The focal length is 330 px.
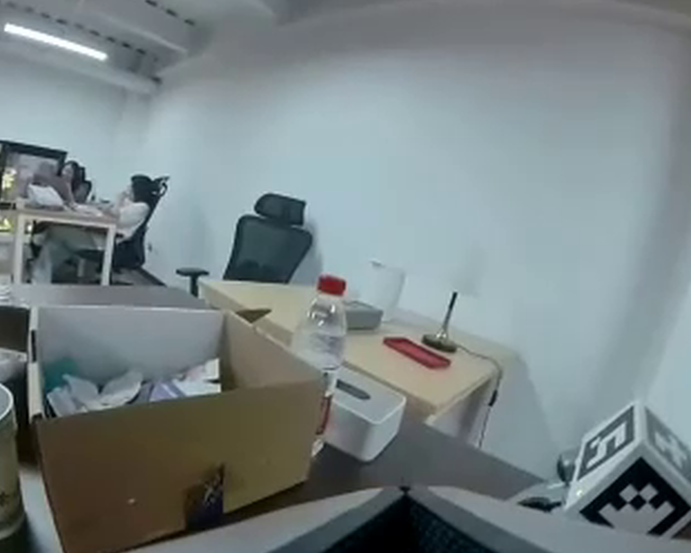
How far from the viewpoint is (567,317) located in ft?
4.052

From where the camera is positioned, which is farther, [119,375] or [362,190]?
[362,190]

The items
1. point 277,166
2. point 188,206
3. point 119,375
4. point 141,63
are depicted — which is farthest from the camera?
point 141,63

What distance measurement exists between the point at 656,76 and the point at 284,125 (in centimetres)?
218.9

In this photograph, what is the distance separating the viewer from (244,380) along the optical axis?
42.6 centimetres

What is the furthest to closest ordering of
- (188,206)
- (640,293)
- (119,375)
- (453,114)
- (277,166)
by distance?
(188,206) → (277,166) → (453,114) → (640,293) → (119,375)

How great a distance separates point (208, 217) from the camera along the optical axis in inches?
110.97

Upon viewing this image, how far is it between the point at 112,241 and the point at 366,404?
2.793 metres

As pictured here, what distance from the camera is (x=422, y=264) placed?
1670 mm

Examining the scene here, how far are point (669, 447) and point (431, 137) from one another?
1.777m

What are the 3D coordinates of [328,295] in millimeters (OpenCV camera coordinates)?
(-19, 21, 378)

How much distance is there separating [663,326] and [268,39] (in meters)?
3.284

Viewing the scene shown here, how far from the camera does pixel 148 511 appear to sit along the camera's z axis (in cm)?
21.1

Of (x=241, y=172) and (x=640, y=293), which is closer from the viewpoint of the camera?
(x=640, y=293)

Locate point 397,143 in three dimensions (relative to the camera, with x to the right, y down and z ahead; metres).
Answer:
(0.268, -0.730, 1.795)

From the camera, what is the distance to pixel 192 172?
301.5 centimetres

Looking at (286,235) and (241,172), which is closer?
(286,235)

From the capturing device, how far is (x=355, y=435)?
40.1cm

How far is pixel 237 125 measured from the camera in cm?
266.3

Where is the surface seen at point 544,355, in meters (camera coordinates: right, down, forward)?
(0.871, 0.334, 1.278)

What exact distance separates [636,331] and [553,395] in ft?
1.509

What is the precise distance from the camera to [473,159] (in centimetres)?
153.9

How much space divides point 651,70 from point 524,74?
598mm
